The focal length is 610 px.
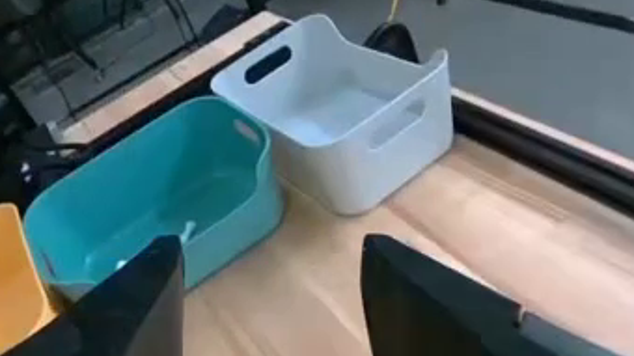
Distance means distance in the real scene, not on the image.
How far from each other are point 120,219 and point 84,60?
2.944m

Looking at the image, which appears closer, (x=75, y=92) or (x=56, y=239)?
(x=56, y=239)

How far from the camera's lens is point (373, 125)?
445 millimetres

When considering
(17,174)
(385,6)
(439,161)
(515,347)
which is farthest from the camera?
(385,6)

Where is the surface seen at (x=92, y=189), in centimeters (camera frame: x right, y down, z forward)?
(-20.4, 1.0, 52.6)

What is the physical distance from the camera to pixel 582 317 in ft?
1.233

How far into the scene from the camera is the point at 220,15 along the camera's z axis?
2921 mm

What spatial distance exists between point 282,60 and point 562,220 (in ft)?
0.989

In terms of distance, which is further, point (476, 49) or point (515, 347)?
point (476, 49)

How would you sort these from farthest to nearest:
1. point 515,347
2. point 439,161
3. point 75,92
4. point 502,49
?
point 75,92
point 502,49
point 439,161
point 515,347

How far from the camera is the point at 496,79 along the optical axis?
6.476 feet

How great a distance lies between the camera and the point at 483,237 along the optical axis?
44.0 cm

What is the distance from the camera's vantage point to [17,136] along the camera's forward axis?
0.594 meters

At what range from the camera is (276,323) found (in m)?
0.431

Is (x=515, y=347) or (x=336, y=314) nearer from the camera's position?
(x=515, y=347)

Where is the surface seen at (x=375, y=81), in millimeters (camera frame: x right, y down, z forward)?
(53, -91, 581)

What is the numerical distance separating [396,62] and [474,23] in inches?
73.05

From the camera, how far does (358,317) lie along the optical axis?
0.416 m

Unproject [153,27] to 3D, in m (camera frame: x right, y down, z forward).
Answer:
(-0.905, -0.838, 3.240)

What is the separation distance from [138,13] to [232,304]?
3353mm

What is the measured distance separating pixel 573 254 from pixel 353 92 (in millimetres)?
275

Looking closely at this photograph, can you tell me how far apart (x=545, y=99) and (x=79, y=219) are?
5.215 feet

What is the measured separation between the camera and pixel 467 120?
1.694ft
